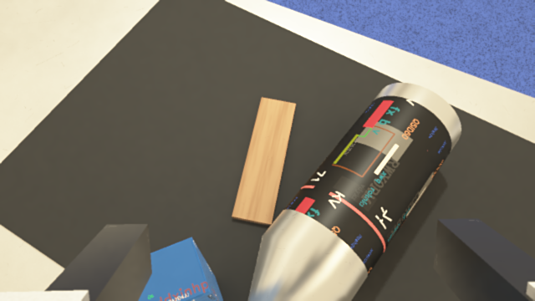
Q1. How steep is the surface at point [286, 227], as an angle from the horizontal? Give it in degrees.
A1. 42 deg

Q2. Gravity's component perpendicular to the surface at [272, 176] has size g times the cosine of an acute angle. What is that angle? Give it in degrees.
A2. 0 deg

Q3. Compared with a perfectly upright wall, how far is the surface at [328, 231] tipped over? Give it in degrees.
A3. 87 deg

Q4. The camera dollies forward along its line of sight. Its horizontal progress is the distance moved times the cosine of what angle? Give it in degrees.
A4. 64 deg

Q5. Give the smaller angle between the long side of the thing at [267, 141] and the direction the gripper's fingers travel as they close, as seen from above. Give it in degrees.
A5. 77 deg

